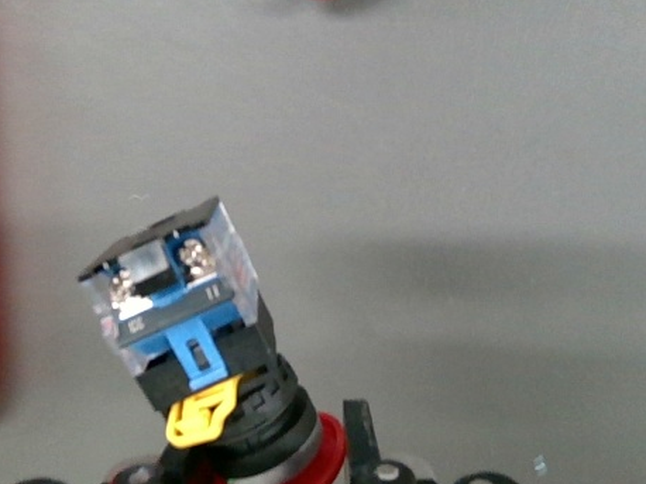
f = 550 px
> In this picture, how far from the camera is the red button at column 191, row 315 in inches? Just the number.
4.5
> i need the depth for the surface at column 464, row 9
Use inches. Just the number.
10.5
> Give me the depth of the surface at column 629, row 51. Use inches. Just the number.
10.6
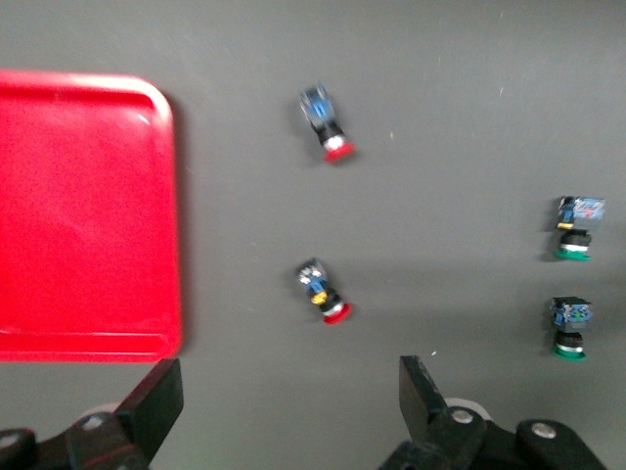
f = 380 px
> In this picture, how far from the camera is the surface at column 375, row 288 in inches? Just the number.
19.1
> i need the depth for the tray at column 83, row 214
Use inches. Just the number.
17.7
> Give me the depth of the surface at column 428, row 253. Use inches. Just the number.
18.8
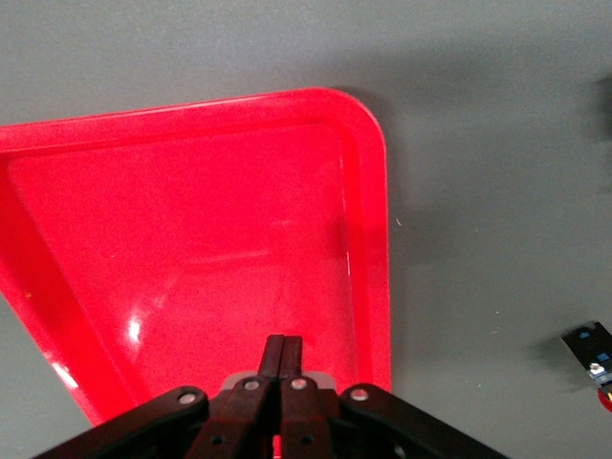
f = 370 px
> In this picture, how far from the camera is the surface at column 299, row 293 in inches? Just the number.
11.0
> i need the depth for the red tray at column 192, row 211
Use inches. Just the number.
9.7
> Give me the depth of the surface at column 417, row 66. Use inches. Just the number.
7.9
